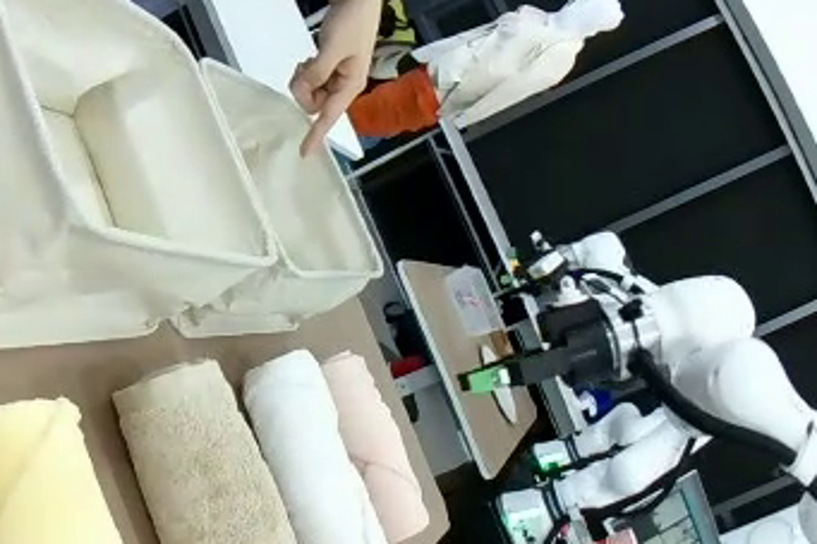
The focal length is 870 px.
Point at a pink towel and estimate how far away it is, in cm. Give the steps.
Location: (391, 468)
Endpoints: (335, 356), (414, 533)
Size in the image = sqrt((414 - 335)**2 + (533 - 356)**2) = 194 px
Actual size ~ 22.2 cm
Depth = focal length * actual size / size in the image = 870 * 22.2 / 194 = 99.6 cm
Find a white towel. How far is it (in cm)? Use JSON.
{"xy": [288, 406], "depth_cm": 77.6}
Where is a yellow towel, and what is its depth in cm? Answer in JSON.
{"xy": [34, 502], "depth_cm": 41.6}
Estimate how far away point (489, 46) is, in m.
3.14
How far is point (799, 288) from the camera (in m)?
3.81
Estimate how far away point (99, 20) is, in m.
0.61
